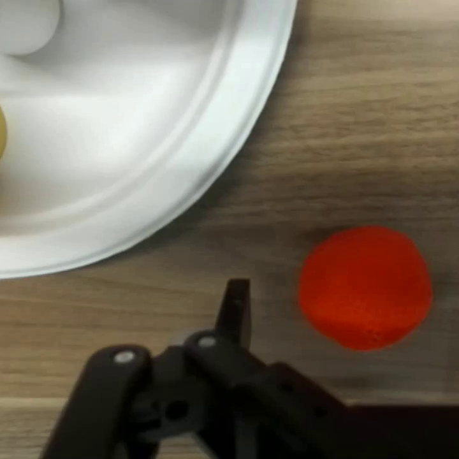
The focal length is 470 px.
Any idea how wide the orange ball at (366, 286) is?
Close to 0.043 meters.
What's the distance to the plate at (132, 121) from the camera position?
0.166 meters or so.
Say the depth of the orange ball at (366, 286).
0.143 meters.
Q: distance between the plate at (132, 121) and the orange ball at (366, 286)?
About 0.099 meters, straight-line.
